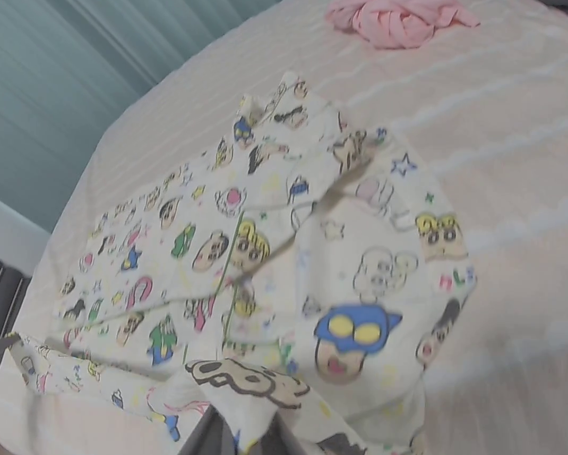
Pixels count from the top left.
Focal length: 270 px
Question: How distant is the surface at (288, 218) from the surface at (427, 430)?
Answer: I'd say 189 millimeters.

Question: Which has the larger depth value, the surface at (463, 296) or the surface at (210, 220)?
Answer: That would be the surface at (210, 220).

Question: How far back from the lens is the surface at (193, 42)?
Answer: Somewhere near 1216 millimeters.

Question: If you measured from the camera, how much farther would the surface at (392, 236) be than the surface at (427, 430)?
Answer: 82 millimeters behind.

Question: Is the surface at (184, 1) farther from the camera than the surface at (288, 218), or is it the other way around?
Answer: Probably the surface at (184, 1).

